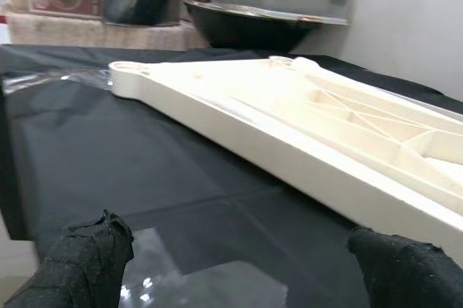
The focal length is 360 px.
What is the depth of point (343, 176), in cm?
27.2
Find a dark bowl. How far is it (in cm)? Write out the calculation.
Position in the image: (249, 23)
Edges: (193, 22), (307, 34)
Apparent span = sqrt((307 - 193)**2 + (34 - 22)**2) = 115 px
Real span ~ 27.1 cm
Depth = focal length * real span / apparent span = 360 * 27.1 / 115 = 84.8 cm
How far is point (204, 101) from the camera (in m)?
0.378
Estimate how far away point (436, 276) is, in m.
0.069
